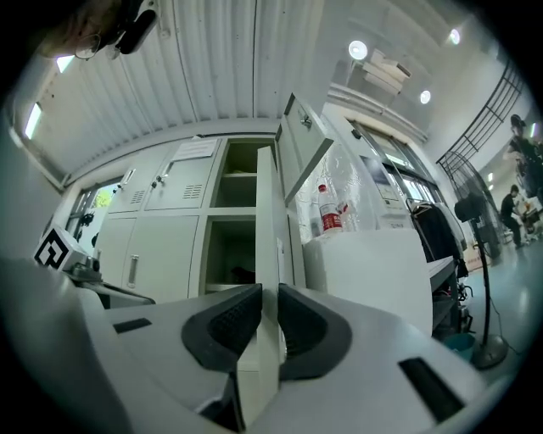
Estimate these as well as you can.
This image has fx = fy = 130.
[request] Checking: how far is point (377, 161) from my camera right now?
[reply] ~1373 mm
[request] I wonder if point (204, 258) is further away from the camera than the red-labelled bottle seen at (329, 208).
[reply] no
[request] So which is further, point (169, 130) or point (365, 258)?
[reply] point (169, 130)
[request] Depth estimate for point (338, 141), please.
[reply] ~1453 mm
